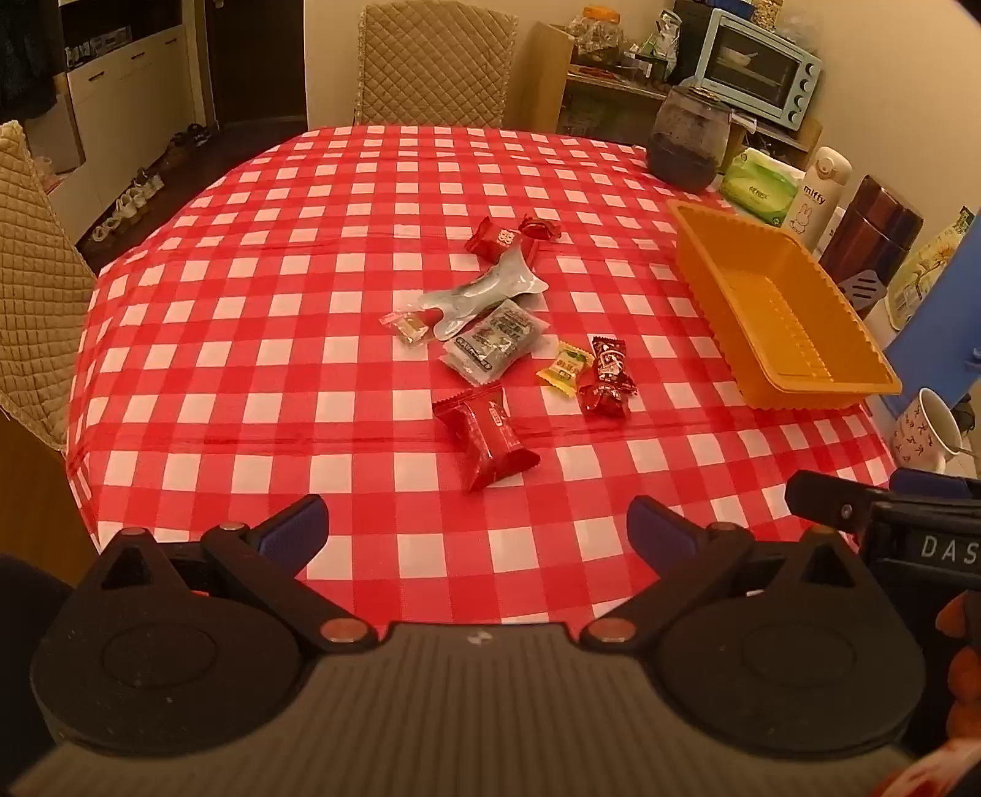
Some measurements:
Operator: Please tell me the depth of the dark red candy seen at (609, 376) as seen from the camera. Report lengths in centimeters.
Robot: Roughly 34.3 centimeters.
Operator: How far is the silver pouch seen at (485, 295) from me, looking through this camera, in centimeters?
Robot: I'd estimate 37.3 centimeters.
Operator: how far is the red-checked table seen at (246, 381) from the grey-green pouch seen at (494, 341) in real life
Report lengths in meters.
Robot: About 0.193 meters.
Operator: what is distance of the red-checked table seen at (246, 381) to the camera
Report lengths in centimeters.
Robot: Close to 31.8 centimeters.
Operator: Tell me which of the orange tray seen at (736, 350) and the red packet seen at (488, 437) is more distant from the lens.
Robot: It would be the orange tray.
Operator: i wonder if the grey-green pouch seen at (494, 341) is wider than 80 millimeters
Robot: no
